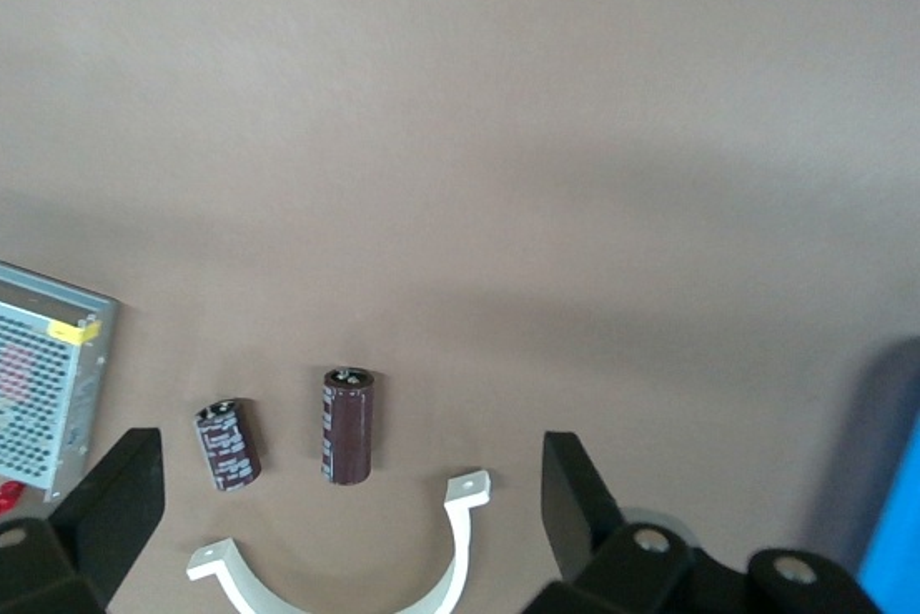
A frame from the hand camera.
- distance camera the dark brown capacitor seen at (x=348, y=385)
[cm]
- The camera is 37.3 centimetres from the dark brown capacitor seen at (x=348, y=385).
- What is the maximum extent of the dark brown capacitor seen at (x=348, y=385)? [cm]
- About 6.7 centimetres, I think.
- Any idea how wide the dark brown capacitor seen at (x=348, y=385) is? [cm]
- That'd be about 2.8 centimetres.
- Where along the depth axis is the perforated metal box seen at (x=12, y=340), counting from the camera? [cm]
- 37.3 centimetres.
